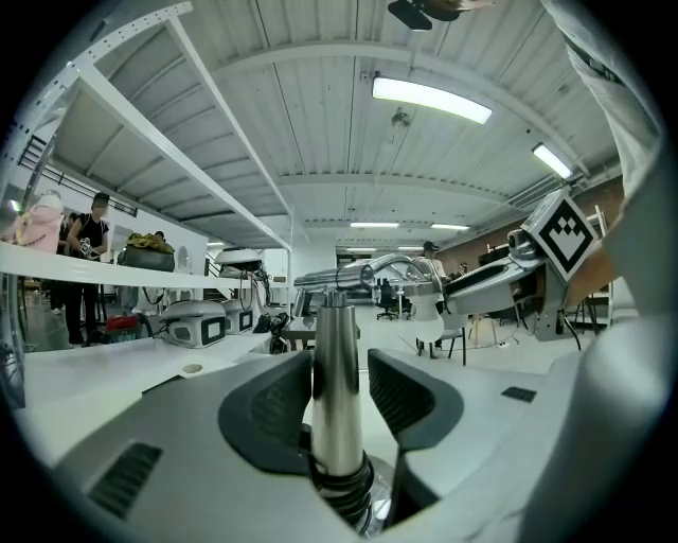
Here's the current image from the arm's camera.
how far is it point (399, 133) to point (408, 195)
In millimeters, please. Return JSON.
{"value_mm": 1597}
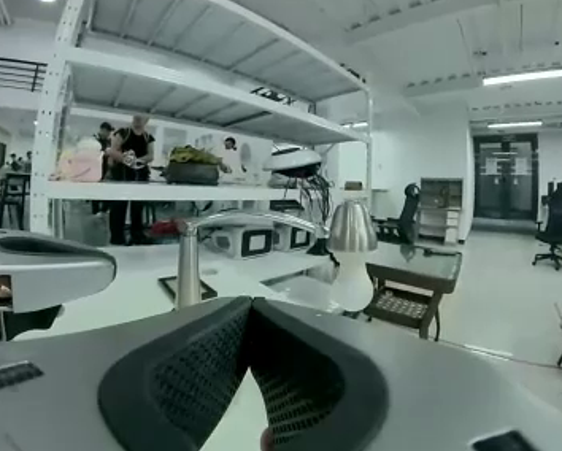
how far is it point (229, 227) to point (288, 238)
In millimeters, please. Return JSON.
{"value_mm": 396}
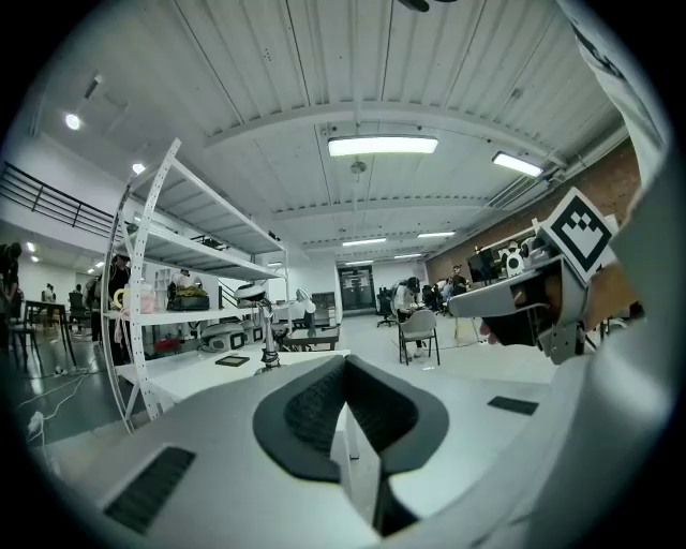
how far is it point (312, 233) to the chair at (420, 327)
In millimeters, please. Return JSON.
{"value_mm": 3427}
